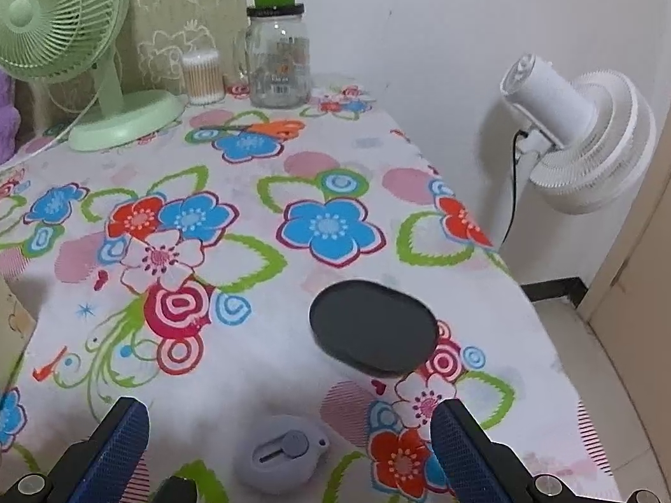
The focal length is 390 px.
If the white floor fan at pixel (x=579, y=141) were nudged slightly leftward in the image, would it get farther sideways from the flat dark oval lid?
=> no
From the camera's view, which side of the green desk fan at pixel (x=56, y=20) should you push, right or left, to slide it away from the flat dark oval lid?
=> right
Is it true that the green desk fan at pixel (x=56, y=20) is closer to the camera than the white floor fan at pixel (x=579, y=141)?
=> yes
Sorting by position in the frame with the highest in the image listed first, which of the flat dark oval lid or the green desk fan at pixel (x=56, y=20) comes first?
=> the green desk fan
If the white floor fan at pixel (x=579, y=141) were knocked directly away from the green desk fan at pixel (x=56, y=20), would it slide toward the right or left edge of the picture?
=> right
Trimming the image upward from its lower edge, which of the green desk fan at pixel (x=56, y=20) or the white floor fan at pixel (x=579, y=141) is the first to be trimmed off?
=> the white floor fan
